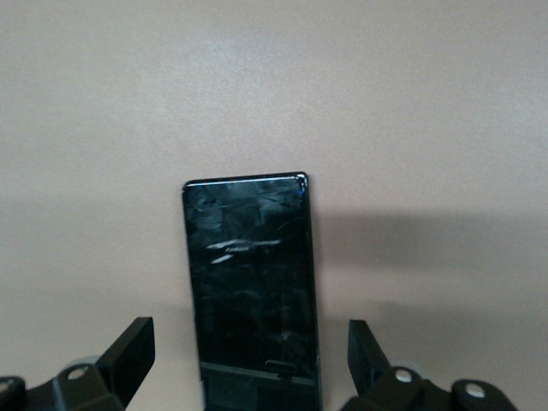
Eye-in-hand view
- Estimate how far from the lens pixel column 14, row 212 is.
- around 21 centimeters
- How distant is pixel column 341, row 226 from pixel column 531, row 281?
- around 11 centimeters
- what depth is pixel column 61, row 56 at
- around 20 centimeters
- Can you estimate how far pixel column 61, row 56 is from pixel column 241, row 355?
- around 21 centimeters
- From this vantage point, how far off is pixel column 341, row 226?
- around 19 centimeters
- At what distance from the camera does pixel column 86, row 101 appear?
- around 20 centimeters
- Report the depth value at pixel column 194, row 63.
- around 19 centimeters
